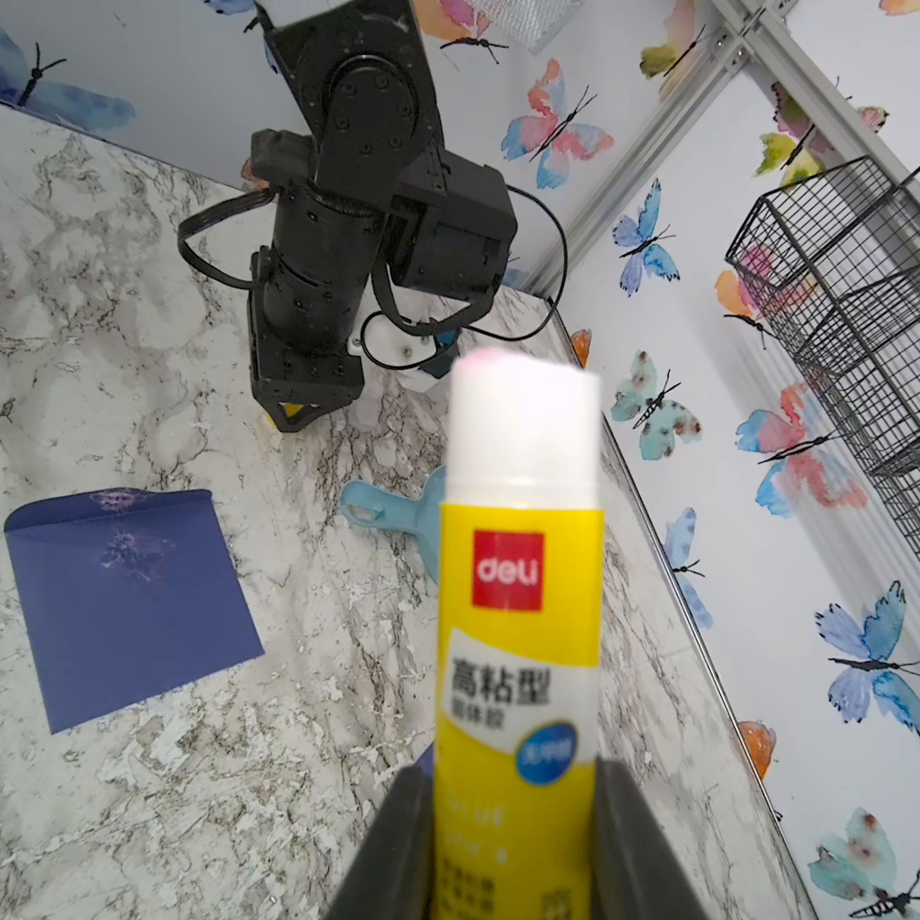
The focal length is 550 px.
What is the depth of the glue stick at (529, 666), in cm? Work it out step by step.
Actual span ~ 2.0 cm
Edges: (438, 664), (596, 669)
Span in the image = sqrt((596 - 438)**2 + (669 - 664)**2) = 158 px
Distance from the camera = focal length * actual span / span in the image = 550 * 2.0 / 158 = 7.0 cm
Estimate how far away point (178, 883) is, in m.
0.279
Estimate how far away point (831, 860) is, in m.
0.557
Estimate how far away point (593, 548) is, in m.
0.069
